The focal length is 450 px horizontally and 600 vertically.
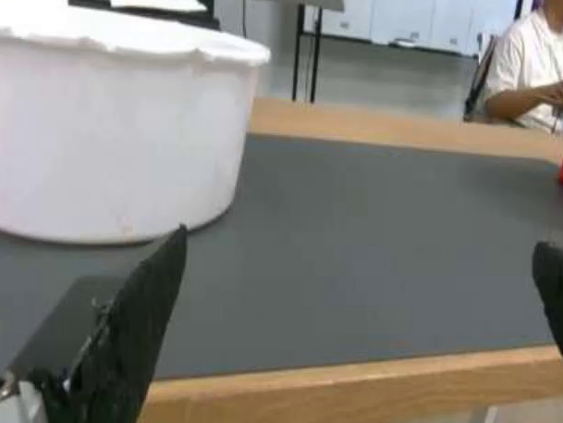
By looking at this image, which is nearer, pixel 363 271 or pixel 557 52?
pixel 363 271

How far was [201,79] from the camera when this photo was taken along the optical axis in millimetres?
284

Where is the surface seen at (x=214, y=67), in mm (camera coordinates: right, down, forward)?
(-40, -66, 286)

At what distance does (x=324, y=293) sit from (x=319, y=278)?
0.059 ft

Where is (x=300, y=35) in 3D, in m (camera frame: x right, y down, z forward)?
(0.126, -0.786, 2.759)

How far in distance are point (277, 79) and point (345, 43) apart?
477 millimetres

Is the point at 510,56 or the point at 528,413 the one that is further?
the point at 510,56

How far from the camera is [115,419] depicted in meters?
0.092

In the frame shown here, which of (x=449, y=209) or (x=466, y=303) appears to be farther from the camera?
(x=449, y=209)

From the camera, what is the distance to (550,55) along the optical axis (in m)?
1.999

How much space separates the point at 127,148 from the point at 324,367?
0.518 ft

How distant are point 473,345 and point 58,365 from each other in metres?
0.231

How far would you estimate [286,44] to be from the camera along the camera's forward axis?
2960 millimetres

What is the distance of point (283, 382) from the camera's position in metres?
0.211

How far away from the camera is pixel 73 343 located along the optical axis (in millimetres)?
86

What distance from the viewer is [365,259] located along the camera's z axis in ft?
1.117

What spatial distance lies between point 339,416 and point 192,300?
0.100 meters

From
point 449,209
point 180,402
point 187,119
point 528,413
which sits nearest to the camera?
point 180,402

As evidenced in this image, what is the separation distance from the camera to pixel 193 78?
0.924 ft

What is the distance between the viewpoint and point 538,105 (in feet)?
5.939

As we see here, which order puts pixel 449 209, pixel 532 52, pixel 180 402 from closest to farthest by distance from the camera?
pixel 180 402 < pixel 449 209 < pixel 532 52

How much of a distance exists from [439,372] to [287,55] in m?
2.870

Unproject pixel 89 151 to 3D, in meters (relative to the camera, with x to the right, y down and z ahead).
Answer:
(-0.114, -0.026, 0.283)
